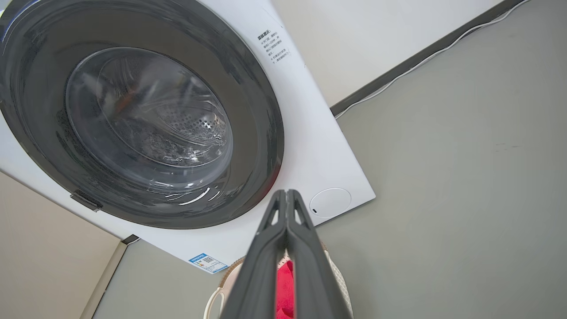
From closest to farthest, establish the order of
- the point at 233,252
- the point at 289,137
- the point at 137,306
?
the point at 289,137, the point at 233,252, the point at 137,306

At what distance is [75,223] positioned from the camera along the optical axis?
1.35 metres

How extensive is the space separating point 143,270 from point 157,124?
3.533 feet

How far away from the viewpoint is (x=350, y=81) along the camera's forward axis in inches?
39.68

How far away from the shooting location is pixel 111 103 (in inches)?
16.34

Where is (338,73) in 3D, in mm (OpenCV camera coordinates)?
(248, -472, 983)

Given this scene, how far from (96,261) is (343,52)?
1.89 meters

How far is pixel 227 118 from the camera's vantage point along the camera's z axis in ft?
1.32

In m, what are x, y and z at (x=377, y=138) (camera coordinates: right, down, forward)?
(0.349, -0.146, 0.811)

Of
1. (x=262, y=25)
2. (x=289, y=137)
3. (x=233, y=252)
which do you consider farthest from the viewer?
(x=233, y=252)

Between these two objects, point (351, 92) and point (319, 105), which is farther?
point (351, 92)

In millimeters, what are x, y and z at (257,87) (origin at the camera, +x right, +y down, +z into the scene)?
(-43, -144, 345)

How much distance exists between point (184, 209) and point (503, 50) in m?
1.17

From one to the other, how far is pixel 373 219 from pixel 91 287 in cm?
169.5

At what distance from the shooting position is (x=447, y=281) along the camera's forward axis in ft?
1.34

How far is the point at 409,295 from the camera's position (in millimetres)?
429

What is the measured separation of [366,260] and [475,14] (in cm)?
112.1

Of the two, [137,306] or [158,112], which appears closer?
[158,112]

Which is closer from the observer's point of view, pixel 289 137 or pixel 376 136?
pixel 289 137

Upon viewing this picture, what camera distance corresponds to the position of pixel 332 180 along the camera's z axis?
0.55 meters

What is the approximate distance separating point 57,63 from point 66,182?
0.25 meters

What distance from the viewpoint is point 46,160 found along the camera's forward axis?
1.320 feet

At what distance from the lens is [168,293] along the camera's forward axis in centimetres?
90.5
